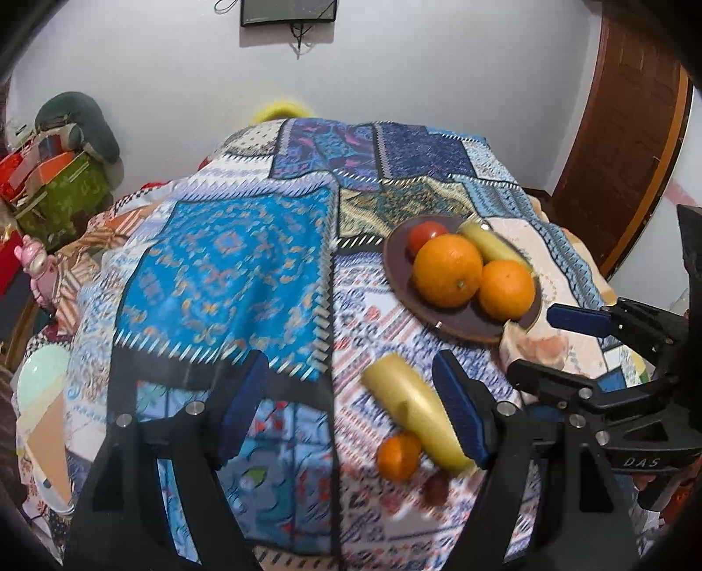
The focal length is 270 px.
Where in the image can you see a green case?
(57, 189)

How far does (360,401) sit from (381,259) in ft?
0.507

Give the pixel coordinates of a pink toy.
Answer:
(37, 272)

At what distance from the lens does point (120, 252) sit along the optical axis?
0.734 ft

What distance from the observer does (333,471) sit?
0.489ft

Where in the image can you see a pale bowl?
(39, 377)

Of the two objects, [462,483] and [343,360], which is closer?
[462,483]

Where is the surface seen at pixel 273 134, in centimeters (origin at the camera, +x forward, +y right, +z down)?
(44.4, -14.8, -28.3)

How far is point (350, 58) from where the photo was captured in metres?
0.918

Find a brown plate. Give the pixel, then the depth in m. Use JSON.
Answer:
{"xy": [456, 323], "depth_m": 0.237}

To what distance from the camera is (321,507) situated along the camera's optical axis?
0.128 metres

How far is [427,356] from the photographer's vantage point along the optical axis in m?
0.224

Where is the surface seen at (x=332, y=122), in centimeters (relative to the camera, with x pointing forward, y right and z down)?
(53.4, -4.4, -36.3)

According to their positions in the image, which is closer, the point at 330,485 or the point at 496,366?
the point at 330,485

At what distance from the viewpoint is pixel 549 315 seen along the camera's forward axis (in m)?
0.164

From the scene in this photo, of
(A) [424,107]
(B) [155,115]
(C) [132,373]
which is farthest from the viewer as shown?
(A) [424,107]

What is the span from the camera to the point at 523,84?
3.524 feet

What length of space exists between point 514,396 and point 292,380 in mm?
193

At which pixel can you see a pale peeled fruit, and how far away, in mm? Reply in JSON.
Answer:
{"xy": [539, 347], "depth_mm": 209}

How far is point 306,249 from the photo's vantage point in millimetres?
291

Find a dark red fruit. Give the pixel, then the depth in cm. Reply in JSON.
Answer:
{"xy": [436, 487], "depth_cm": 13.9}

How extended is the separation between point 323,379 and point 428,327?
0.107 meters

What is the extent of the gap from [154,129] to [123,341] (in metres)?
1.297
